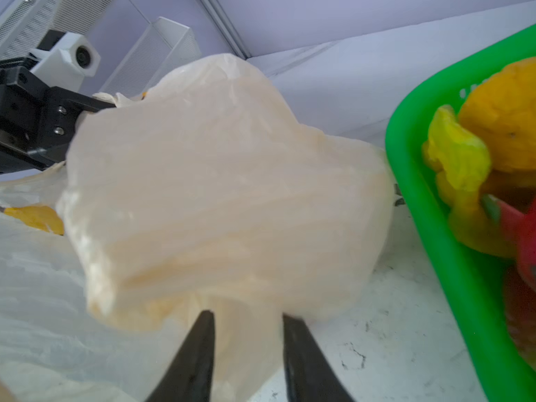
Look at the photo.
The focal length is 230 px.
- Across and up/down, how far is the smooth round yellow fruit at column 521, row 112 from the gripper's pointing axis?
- Right: 16.6 centimeters, then up: 6.2 centimeters.
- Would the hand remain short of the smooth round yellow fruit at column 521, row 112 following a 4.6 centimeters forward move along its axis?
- Yes.
